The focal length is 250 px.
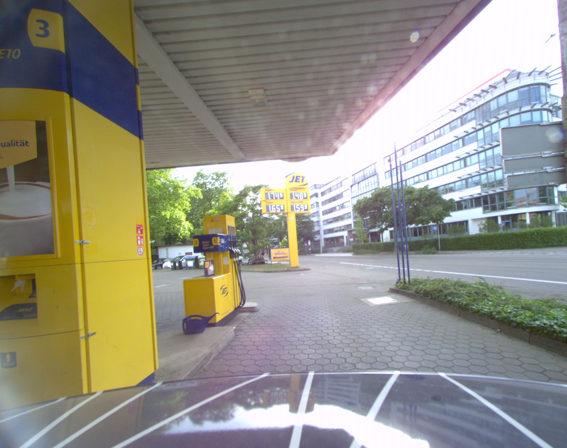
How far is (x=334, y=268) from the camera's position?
2078cm

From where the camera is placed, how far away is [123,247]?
266 cm

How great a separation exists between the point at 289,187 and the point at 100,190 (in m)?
19.0

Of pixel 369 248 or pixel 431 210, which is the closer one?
pixel 431 210

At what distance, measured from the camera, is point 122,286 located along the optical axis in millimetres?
2580

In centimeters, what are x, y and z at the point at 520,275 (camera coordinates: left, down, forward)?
(-1036, 223, 975)

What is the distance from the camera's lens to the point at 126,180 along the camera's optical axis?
2821mm

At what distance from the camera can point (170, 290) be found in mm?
13878

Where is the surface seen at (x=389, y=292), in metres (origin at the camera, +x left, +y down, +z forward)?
(-3.54, 2.25, 7.85)

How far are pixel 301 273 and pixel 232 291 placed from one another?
12.7 m

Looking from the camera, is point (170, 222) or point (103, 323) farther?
point (170, 222)

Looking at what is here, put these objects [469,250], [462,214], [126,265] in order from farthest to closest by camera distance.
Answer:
[462,214], [469,250], [126,265]

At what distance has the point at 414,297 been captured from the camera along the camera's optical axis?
21.5ft

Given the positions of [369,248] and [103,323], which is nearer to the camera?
[103,323]

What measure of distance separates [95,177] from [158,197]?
122 feet

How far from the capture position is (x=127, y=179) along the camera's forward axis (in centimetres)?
283

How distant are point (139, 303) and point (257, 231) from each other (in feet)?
72.7

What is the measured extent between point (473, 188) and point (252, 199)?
3107 centimetres

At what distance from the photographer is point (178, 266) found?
93.2 ft

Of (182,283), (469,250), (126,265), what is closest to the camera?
(126,265)

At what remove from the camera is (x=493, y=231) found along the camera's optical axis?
2853 centimetres

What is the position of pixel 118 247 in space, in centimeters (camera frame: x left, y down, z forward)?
(154, 24, 261)

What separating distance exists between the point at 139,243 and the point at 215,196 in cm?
6004
